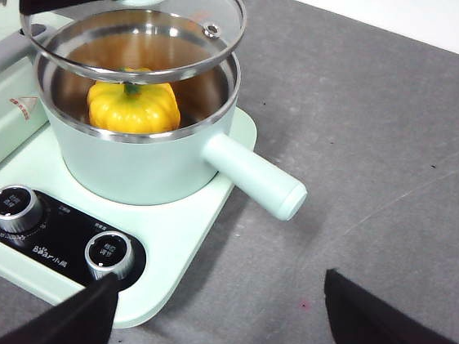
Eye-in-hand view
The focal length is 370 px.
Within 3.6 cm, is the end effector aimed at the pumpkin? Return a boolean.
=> false
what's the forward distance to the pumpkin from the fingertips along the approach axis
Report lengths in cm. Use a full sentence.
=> To be level with the pumpkin, the gripper must still advance 21.7 cm.
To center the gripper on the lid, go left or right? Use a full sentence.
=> For alignment with the lid, the direction of travel is left.
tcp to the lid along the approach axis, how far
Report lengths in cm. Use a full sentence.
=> In the gripper's forward direction, the gap from the tips to the lid measures 26.1 cm.
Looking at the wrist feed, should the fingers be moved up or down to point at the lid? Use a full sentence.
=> In the gripper's camera frame, the direction toward the lid is up.
